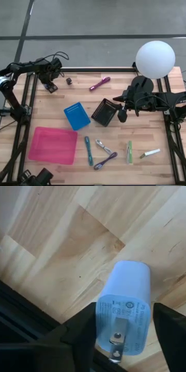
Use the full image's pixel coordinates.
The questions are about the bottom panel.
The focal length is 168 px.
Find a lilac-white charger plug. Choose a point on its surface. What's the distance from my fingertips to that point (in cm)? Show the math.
Where the fingertips would meet: pixel (126, 309), depth: about 11.0 cm
Lilac-white charger plug: pixel (124, 297), depth: about 8.0 cm
Ahead = object depth - fingertip depth = 8.0 - 11.0 = -3.0 cm
Right of the fingertips: about -0.4 cm
Down from the fingertips: about -1.1 cm
Total distance = sqrt(ahead^2 + right^2 + down^2) = sqrt((-3.0)^2 + (-0.4)^2 + (-1.1)^2) = 3.2 cm
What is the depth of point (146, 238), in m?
0.105
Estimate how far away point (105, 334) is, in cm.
9.1
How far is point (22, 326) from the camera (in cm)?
14.8
